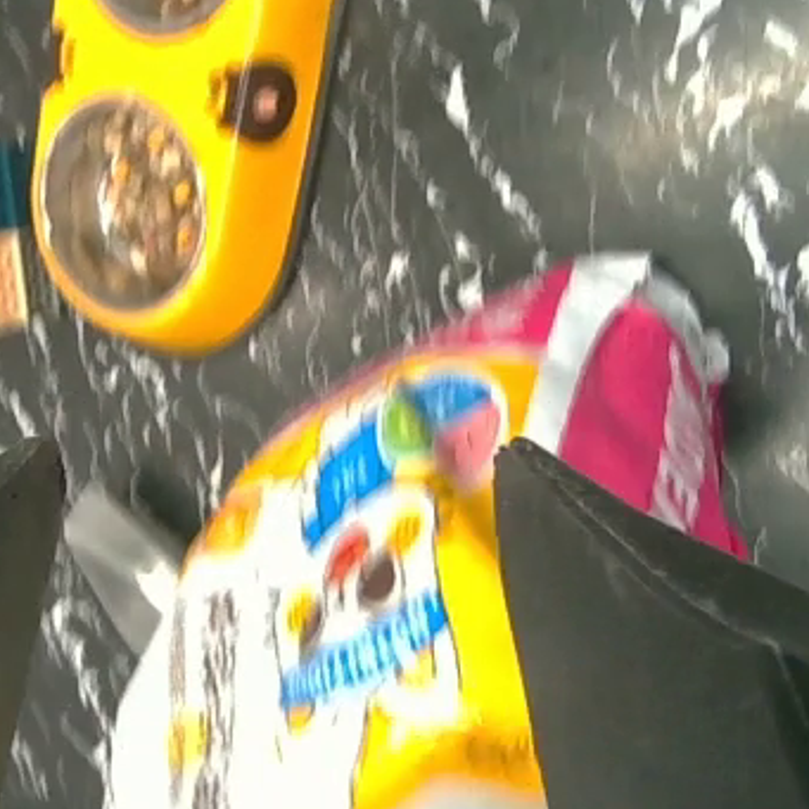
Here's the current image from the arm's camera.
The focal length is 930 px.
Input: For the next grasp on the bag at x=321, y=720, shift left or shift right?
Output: Confirmed: right.
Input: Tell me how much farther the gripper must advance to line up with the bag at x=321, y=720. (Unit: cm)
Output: It's 3.6 centimeters.
